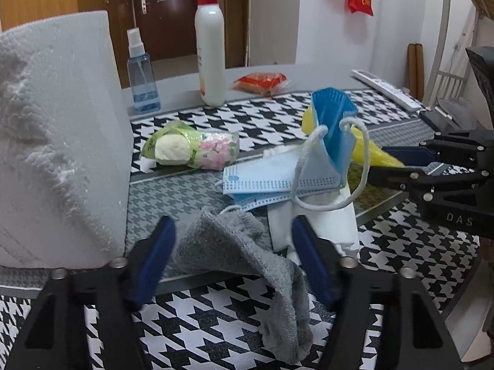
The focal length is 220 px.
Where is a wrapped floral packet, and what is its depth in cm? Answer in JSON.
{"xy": [191, 152], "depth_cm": 19.9}
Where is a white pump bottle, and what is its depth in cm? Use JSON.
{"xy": [209, 55], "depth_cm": 26.2}
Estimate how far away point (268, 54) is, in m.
1.604
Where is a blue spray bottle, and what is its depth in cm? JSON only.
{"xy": [142, 81], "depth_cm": 28.3}
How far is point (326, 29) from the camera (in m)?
1.160
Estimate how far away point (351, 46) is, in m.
1.282
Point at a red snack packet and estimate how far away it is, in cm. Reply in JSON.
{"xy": [261, 81], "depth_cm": 33.8}
